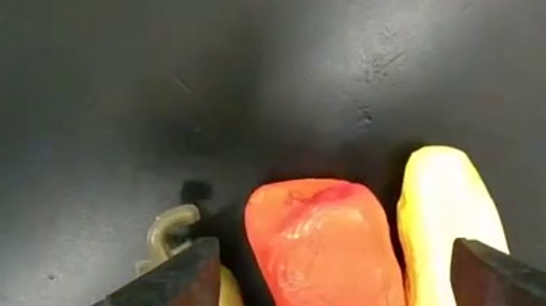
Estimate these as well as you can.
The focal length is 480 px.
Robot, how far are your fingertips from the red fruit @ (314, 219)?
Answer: 0.4 in from the fingertips.
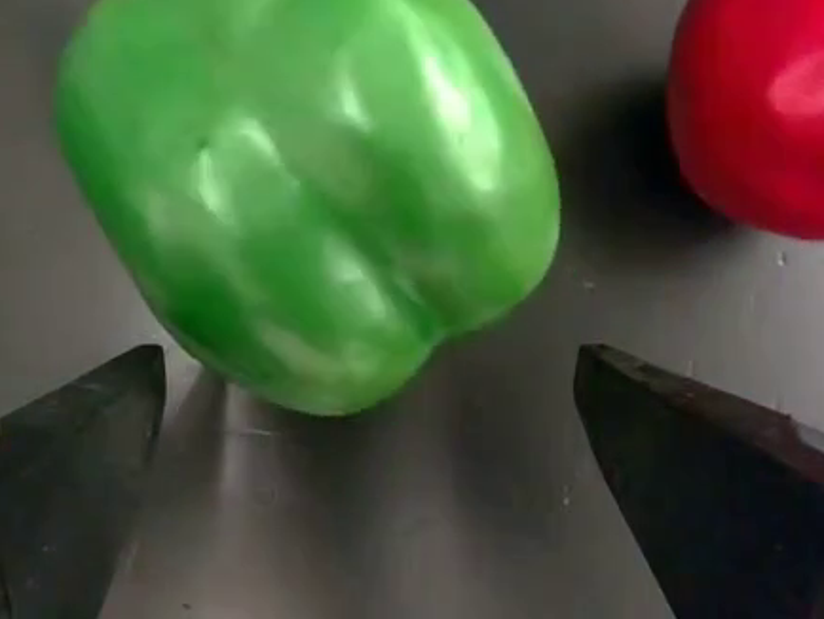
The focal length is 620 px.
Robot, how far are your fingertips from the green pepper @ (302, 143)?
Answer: 1.9 in from the fingertips.
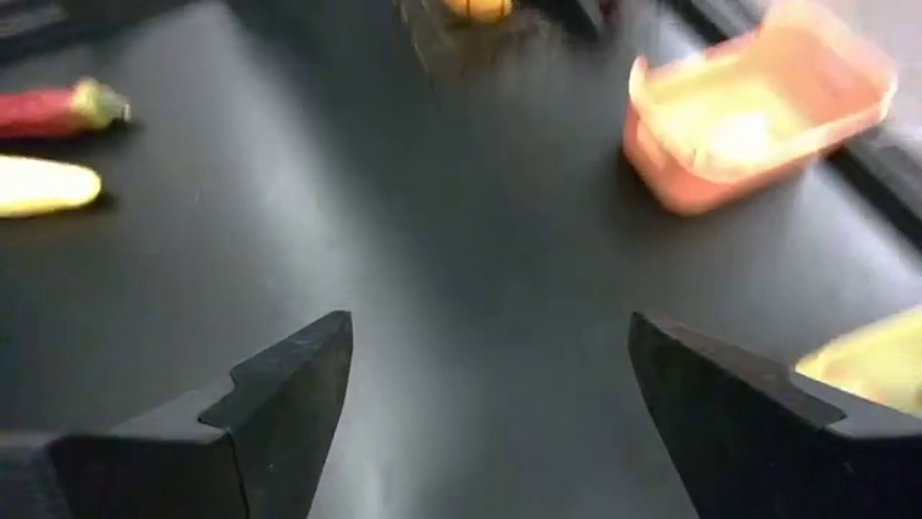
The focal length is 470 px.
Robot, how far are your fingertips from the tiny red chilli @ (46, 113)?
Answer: 17.4 in from the fingertips.
